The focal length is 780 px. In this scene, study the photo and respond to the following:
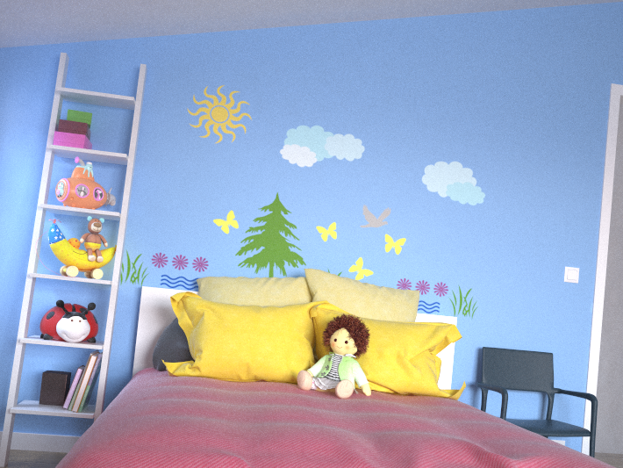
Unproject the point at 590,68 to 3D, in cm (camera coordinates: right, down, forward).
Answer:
(149, -88, 414)

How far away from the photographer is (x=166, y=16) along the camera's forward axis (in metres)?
3.59

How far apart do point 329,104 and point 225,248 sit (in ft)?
2.93

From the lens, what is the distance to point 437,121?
4.01 meters

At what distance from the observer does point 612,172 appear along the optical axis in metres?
4.11

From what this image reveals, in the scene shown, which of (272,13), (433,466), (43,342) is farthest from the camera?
(272,13)

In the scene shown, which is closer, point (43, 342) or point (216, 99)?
point (43, 342)

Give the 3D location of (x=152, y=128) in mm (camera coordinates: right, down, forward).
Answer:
(-768, -507, 3802)

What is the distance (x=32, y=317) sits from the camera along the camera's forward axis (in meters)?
3.66

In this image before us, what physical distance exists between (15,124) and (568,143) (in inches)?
109

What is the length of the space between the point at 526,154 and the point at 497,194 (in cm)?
26

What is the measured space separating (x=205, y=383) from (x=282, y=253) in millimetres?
1075

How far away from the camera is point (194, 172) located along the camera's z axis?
3813mm

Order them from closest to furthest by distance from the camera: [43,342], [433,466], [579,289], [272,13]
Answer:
[433,466], [43,342], [272,13], [579,289]

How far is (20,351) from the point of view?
336cm

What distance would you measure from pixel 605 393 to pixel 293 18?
381cm

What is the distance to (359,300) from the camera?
3.52 meters

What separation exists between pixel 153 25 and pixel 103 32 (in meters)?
0.23

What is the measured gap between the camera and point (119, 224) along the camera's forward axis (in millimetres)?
3545

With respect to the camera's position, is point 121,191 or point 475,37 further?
point 475,37

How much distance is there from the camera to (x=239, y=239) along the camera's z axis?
12.5 ft

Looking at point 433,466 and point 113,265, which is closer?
point 433,466

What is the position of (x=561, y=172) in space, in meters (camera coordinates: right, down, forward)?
(1.32, -0.32, 4.08)
